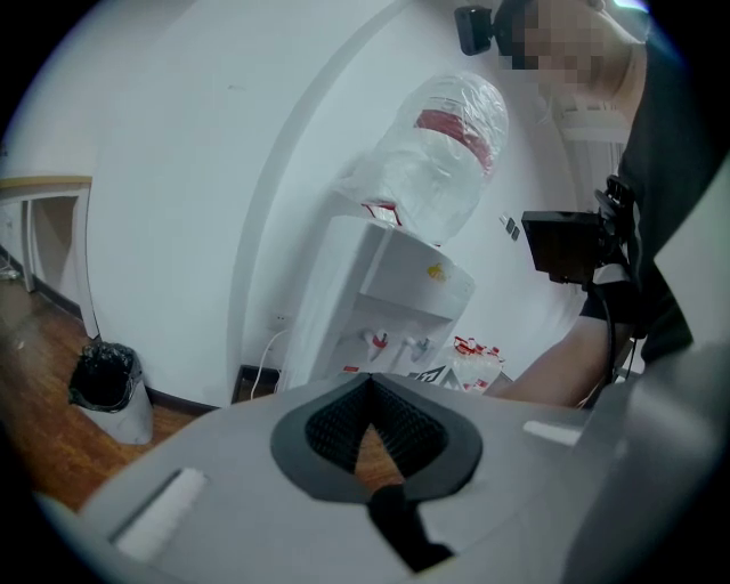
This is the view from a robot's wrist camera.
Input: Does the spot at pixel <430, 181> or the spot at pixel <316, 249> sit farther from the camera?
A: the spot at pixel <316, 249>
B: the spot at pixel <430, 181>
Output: A: the spot at pixel <316, 249>
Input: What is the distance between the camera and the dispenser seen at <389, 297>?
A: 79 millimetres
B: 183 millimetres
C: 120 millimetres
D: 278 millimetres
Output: D: 278 millimetres
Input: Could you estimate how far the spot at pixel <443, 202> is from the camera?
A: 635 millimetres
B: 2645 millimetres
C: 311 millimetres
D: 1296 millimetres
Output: C: 311 millimetres
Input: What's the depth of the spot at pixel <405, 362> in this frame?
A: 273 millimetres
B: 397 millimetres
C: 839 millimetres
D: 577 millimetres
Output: B: 397 millimetres
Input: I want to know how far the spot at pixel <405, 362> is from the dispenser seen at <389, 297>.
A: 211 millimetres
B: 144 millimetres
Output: A: 211 millimetres
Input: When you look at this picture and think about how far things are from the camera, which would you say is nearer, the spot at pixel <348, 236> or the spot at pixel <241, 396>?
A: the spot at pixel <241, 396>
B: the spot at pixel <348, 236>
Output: B: the spot at pixel <348, 236>
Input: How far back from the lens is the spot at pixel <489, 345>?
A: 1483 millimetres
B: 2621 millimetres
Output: A: 1483 millimetres
